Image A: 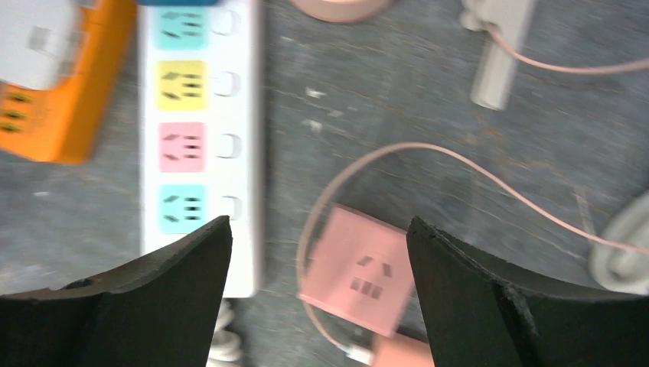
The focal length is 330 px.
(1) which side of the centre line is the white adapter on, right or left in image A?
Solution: Left
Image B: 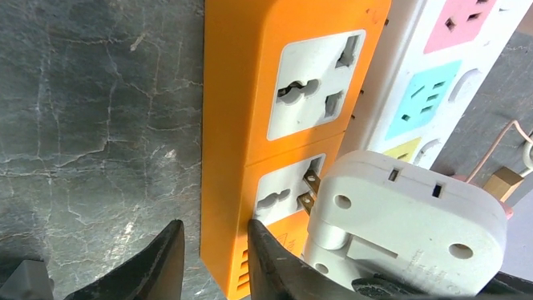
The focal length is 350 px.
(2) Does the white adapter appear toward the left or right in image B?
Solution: Right
